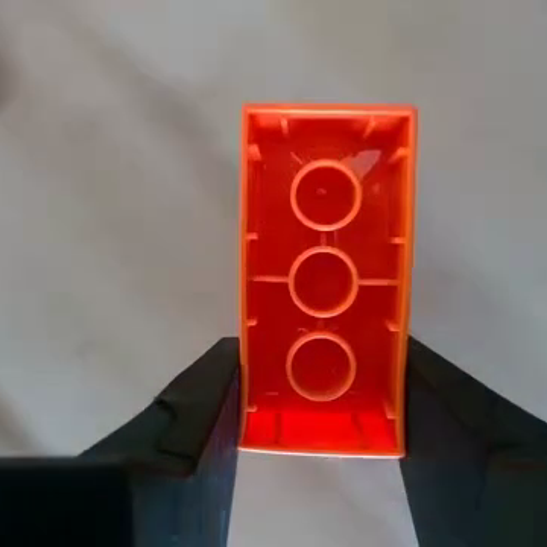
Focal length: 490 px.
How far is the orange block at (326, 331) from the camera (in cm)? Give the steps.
Real span ≈ 6.1 cm
Opposite edges: (325, 453), (328, 106)
Span in pixels = √((328 - 325)² + (453 - 106)²) = 347 px
Distance = focal length · real span / span in pixels = 490 · 6.1 / 347 = 8.6 cm
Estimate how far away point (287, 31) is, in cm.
12.7
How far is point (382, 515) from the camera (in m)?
0.134
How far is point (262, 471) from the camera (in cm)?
13.7
